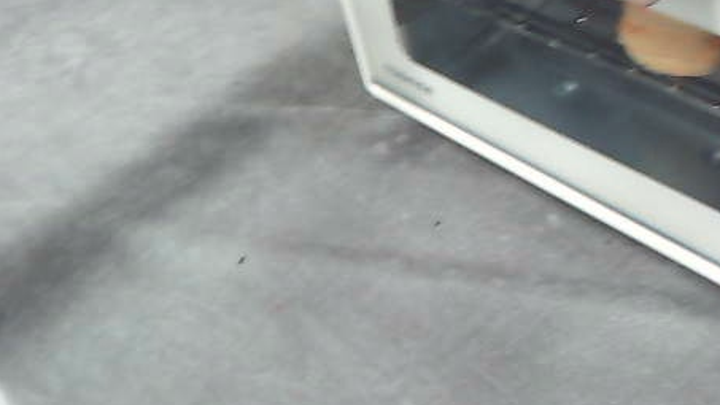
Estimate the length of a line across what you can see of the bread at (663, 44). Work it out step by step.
Physical size ~ 4.9 cm
Edge pixels: (618, 27), (719, 66)
Apparent size = sqrt((719 - 618)**2 + (66 - 27)**2) = 108 px
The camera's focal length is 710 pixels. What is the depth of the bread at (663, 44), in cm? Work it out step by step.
Depth = focal length * physical size / apparent size = 710 * 4.9 / 108 = 32.2 cm
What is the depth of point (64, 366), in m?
0.427
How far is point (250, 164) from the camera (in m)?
0.498
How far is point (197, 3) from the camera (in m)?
0.625
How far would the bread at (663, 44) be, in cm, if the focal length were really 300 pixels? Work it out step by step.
Depth = focal length * physical size / apparent size = 300 * 4.9 / 108 = 13.6 cm
